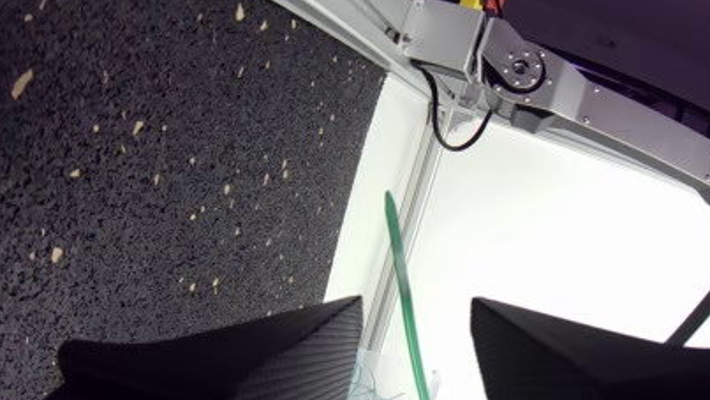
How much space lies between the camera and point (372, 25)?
0.251m

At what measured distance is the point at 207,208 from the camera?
0.652 ft

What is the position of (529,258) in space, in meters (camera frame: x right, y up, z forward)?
(0.334, -0.114, 0.716)

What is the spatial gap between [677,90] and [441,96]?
2551 millimetres

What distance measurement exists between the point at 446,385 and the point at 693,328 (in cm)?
64.8

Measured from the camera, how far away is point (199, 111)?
171mm

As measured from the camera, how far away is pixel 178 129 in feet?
0.529

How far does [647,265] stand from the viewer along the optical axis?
2.067 feet

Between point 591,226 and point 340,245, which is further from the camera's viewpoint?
point 591,226

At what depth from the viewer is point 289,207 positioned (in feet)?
0.951

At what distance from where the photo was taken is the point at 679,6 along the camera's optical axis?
4.763ft

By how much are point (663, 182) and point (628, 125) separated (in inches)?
19.67

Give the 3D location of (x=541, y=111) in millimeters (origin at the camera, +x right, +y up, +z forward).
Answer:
(147, 71, 289)

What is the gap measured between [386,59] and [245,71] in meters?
0.147

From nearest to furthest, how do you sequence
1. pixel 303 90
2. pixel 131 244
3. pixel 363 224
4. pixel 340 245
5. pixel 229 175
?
pixel 131 244
pixel 229 175
pixel 303 90
pixel 340 245
pixel 363 224

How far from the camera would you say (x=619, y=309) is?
0.660 metres

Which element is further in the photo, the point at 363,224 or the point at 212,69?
the point at 363,224
